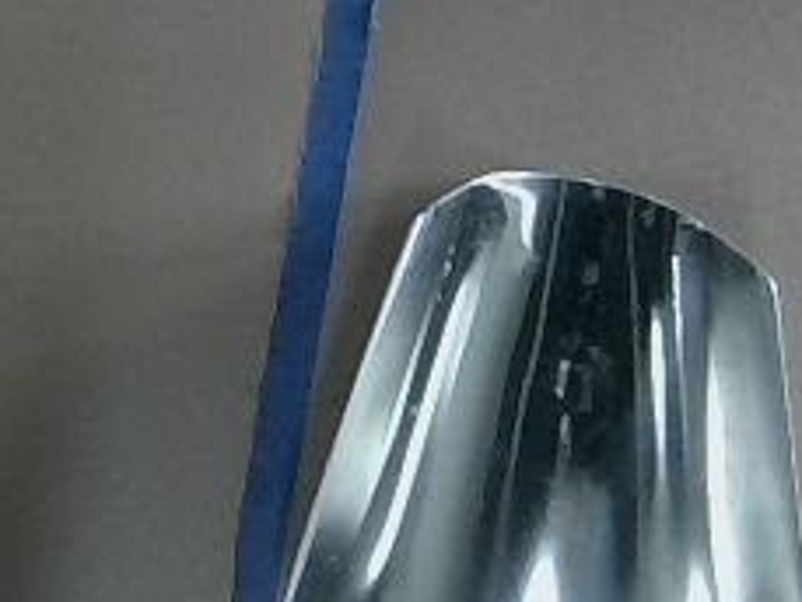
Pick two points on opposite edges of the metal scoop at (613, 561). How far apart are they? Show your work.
Actual size ~ 9.5 cm
Endpoints: (295, 561), (800, 561)
Size in pixels = 800 - 295 = 505 px
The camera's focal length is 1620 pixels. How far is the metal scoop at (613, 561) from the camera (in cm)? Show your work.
Distance = focal length * actual size / size in pixels = 1620 * 9.5 / 505 = 30.5 cm
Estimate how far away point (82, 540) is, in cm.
32.5
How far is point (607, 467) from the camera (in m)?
0.30
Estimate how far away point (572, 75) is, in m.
0.33
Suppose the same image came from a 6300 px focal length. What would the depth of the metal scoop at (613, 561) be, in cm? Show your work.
Distance = focal length * actual size / size in pixels = 6300 * 9.5 / 505 = 118.5 cm
